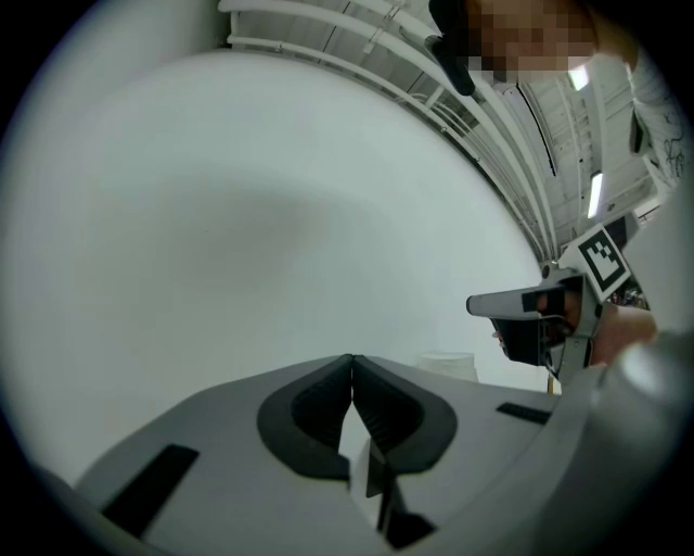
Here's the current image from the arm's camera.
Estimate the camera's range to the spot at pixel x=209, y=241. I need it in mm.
Roughly 124 mm
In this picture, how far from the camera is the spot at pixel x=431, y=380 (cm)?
Roughly 6.4 cm
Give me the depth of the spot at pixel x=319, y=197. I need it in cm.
Roughly 19.0 cm
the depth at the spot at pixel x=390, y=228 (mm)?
Roughly 227 mm
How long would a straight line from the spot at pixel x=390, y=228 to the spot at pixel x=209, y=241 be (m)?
Roughly 0.219 m
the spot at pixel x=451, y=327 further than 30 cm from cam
Nope
